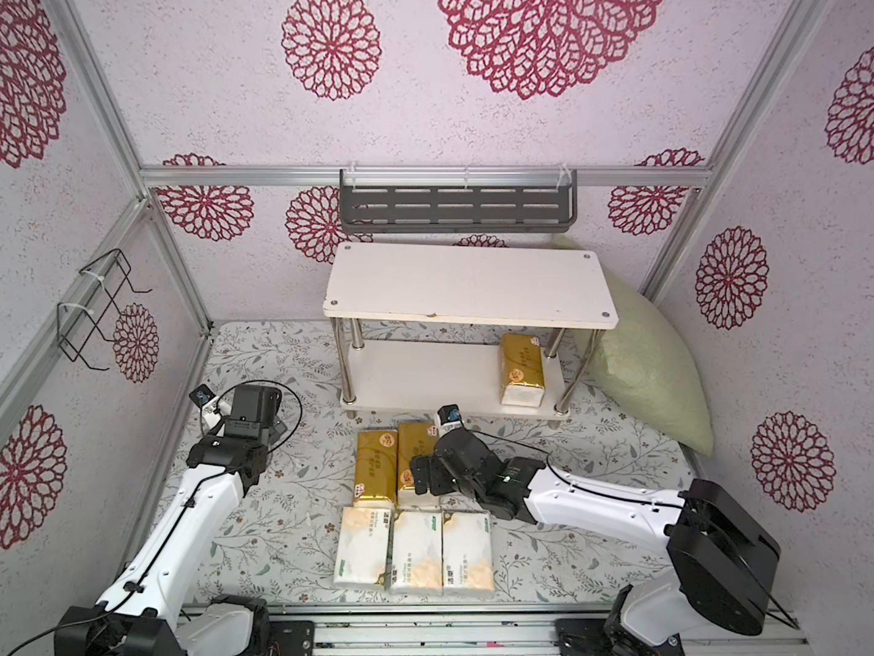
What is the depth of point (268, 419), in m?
0.655
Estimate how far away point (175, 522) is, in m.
0.481
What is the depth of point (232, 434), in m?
0.627
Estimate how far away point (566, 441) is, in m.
1.012
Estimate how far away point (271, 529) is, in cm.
88.7
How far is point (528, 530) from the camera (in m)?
0.883
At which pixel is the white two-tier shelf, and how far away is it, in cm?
(566, 286), 81.3 cm
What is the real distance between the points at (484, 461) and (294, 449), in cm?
49.4
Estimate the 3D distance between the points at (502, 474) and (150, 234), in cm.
92.2
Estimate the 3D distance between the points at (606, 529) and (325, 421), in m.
0.662
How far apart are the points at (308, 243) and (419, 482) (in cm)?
64.5
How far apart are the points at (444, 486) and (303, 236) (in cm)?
67.7
